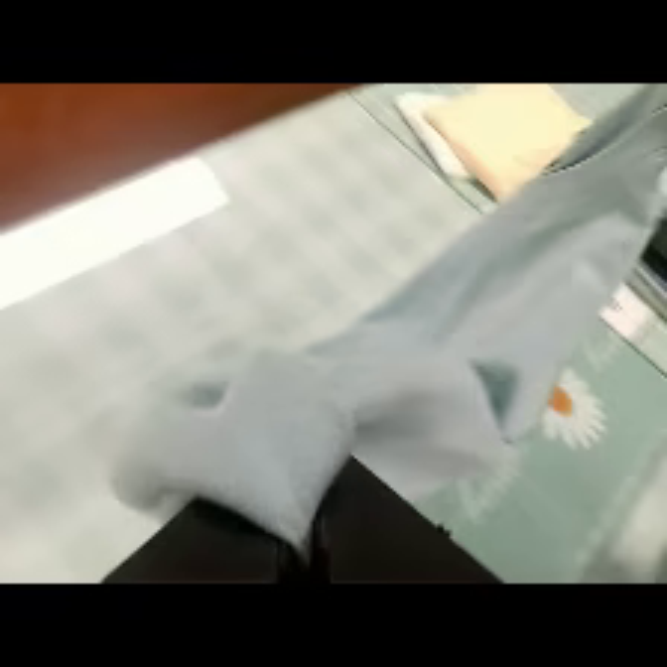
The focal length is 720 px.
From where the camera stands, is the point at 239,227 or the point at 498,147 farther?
the point at 498,147

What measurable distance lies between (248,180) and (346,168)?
0.498 ft

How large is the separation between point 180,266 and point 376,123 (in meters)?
0.437

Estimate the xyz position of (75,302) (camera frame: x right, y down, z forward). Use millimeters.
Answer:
(-230, -42, 703)

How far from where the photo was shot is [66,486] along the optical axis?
60.2 centimetres

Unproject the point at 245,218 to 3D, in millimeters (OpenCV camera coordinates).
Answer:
(-76, -149, 844)

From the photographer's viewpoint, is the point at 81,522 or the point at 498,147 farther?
the point at 498,147

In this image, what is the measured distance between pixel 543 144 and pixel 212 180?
23.01 inches

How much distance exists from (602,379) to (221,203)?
0.520m

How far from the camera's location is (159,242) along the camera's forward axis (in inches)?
30.71

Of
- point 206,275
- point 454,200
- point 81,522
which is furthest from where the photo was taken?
point 454,200

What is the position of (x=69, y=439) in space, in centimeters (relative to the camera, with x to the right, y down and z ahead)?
(-21.0, 8.2, 62.6)

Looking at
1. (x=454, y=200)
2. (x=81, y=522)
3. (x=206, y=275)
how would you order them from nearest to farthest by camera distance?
(x=81, y=522) → (x=206, y=275) → (x=454, y=200)

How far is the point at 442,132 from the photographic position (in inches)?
42.71

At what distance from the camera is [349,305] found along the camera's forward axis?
824mm

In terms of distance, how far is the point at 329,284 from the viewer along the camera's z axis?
830 millimetres

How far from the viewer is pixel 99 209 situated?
2.549 ft

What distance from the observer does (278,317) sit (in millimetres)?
779

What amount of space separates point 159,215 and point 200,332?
0.522 feet

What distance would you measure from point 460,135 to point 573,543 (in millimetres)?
627

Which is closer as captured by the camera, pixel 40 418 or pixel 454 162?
pixel 40 418

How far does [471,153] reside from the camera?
106.7 cm

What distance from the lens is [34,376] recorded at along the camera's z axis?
2.120 ft
